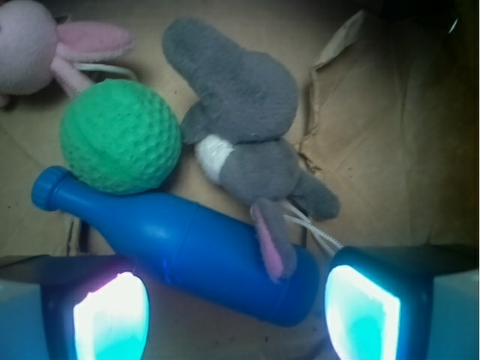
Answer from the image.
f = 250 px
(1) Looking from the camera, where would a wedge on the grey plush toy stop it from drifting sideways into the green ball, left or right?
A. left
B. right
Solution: A
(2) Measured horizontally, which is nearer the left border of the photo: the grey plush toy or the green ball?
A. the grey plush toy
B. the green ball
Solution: B
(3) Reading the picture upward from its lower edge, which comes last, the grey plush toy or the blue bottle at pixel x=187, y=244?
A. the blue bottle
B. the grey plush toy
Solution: B
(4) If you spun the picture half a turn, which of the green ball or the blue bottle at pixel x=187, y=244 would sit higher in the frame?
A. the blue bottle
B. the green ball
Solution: A
